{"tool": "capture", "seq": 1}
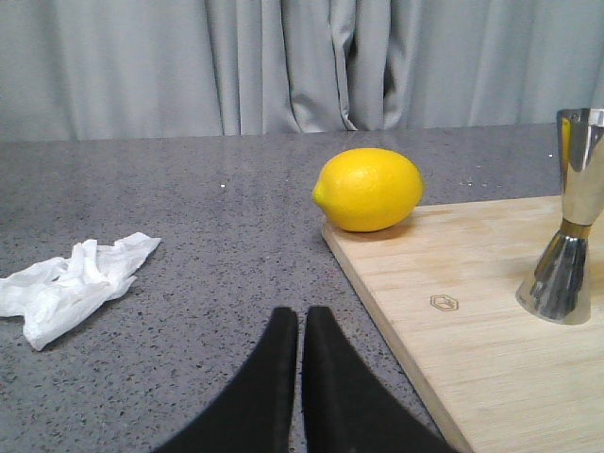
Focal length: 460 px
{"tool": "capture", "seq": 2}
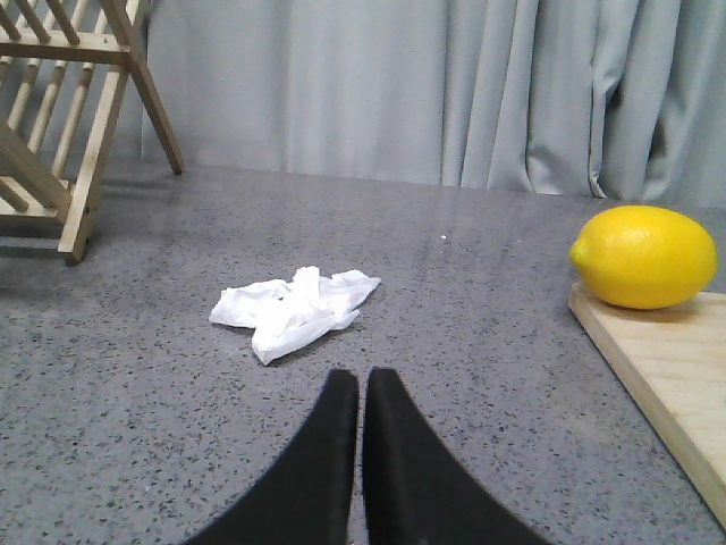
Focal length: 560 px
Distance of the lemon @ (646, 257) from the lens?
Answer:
32.6 centimetres, roughly.
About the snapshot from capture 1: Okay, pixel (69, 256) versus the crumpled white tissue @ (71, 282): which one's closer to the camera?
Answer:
Closer: the crumpled white tissue @ (71, 282)
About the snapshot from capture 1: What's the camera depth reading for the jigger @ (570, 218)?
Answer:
Roughly 26.1 centimetres.
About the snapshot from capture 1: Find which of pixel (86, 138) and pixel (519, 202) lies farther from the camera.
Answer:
I think pixel (86, 138).
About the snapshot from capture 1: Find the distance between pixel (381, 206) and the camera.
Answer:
It's about 33.6 centimetres away.
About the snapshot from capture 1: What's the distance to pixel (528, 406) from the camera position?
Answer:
21.4 centimetres, roughly.
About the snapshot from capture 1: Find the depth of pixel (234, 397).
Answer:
I'd estimate 7.3 centimetres.
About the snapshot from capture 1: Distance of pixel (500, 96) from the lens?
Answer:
Maybe 77.1 centimetres.
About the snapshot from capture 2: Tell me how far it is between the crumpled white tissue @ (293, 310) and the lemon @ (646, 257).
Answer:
I get 20.6 centimetres.
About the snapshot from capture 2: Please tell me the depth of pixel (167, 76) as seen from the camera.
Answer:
I'd estimate 66.6 centimetres.
